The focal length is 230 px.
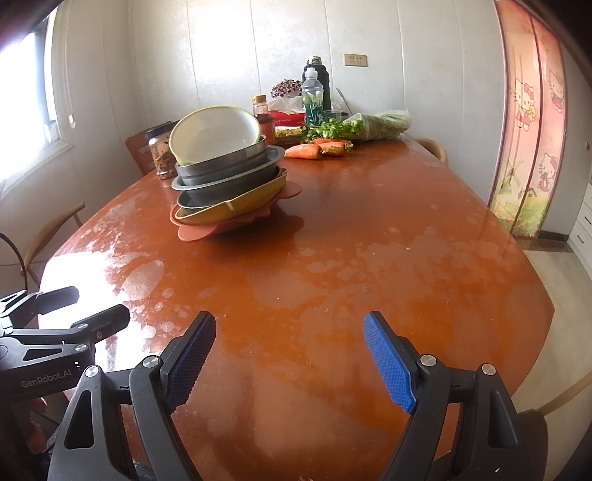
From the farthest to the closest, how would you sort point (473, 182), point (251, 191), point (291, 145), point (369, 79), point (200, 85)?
point (473, 182), point (200, 85), point (369, 79), point (291, 145), point (251, 191)

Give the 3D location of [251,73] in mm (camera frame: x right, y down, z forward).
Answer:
(-225, -987, 956)

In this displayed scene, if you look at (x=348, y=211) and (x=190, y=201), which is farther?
(x=348, y=211)

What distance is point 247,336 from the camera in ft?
0.508

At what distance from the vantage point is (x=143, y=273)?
0.720 feet

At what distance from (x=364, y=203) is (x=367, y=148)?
0.309 meters

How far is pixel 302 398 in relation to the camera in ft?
0.384

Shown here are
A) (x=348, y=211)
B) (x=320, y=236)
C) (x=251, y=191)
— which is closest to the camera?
(x=251, y=191)

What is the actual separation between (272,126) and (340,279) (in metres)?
0.454

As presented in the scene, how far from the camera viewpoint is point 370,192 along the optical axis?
312mm

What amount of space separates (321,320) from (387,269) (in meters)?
0.080

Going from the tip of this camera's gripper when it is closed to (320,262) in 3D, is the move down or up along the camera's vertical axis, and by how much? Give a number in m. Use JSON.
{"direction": "up", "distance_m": 0.028}

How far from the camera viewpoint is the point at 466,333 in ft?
0.424

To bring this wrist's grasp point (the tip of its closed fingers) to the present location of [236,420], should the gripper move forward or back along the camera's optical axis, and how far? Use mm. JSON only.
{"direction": "back", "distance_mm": 22}

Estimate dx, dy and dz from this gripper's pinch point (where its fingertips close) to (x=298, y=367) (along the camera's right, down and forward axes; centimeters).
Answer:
(0.3, 3.7, 0.5)

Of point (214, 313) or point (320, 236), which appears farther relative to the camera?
point (320, 236)

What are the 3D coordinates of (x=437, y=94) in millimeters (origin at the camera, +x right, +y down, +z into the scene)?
(814, -887, 843)

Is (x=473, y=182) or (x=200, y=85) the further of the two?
(x=473, y=182)

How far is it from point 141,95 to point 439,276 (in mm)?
1804

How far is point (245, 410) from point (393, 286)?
14.7 centimetres

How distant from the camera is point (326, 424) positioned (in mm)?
103

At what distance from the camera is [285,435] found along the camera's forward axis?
99 millimetres

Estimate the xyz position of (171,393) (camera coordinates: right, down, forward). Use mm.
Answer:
(-42, 49, 60)

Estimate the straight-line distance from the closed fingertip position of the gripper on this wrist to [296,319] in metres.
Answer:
0.037

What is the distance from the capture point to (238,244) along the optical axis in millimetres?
243

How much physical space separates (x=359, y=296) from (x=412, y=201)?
192mm

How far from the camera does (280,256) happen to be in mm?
220
